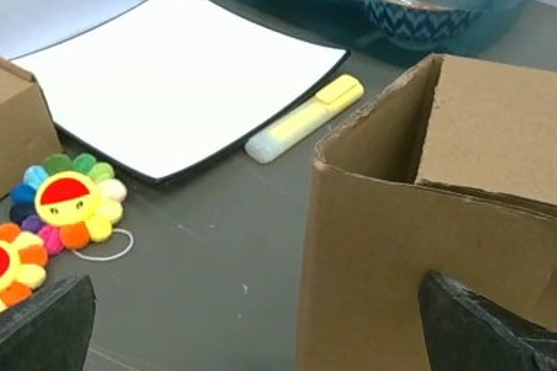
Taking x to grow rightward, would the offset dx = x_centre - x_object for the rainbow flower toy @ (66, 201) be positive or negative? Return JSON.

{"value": "positive"}

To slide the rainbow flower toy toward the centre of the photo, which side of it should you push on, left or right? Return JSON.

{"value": "left"}

